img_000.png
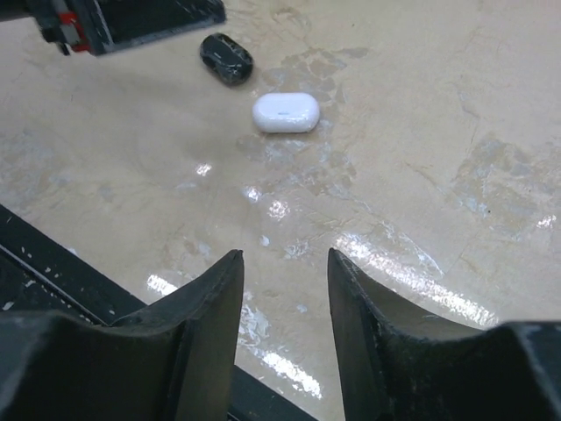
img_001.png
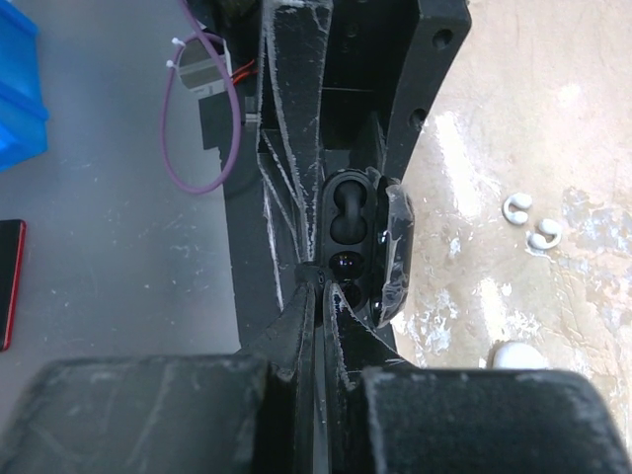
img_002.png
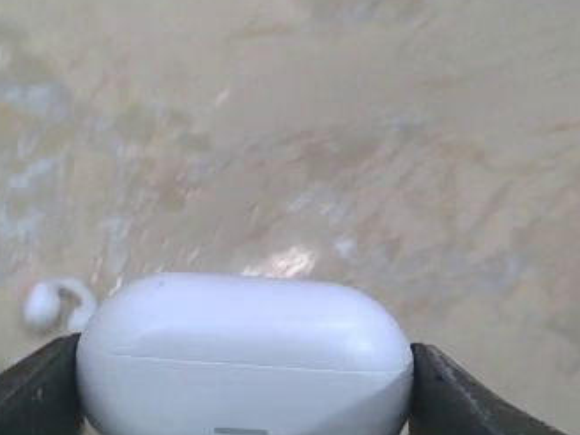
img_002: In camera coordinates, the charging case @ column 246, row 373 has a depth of 0.126 m.
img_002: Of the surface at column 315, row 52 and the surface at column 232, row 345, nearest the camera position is the surface at column 232, row 345.
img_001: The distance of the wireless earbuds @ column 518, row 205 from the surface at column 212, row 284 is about 0.308 m.
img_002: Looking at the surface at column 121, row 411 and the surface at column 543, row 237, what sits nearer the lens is the surface at column 121, row 411.
